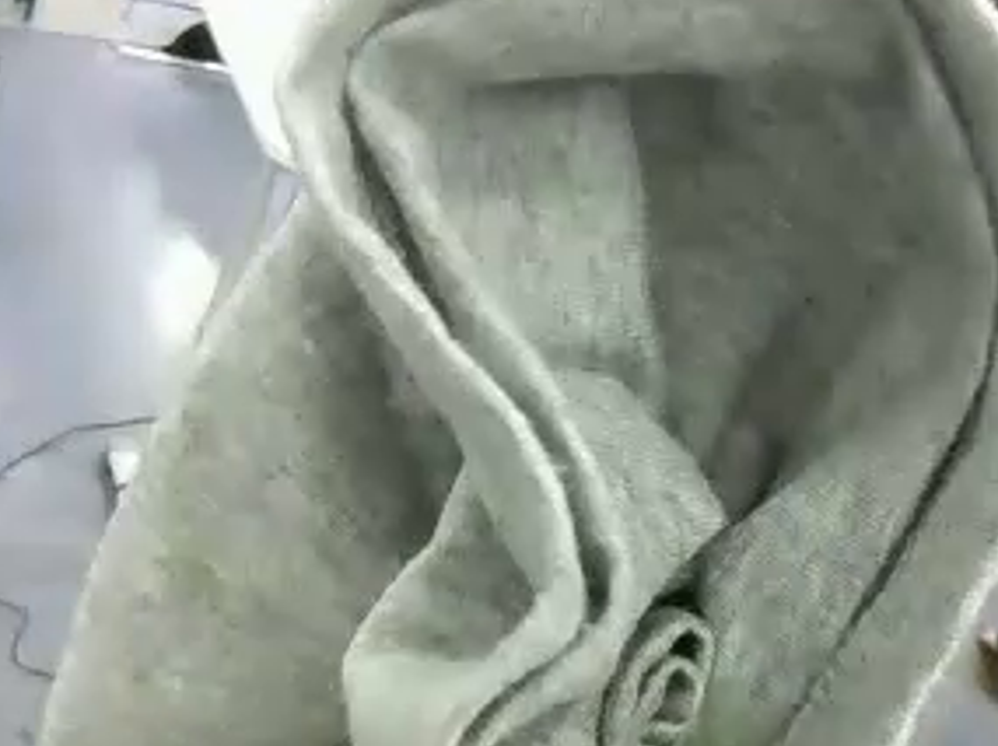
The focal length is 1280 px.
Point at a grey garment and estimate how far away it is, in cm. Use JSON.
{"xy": [604, 446], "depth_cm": 11.8}
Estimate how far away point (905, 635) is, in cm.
12.3
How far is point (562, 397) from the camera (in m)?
0.117
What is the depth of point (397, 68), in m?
0.111
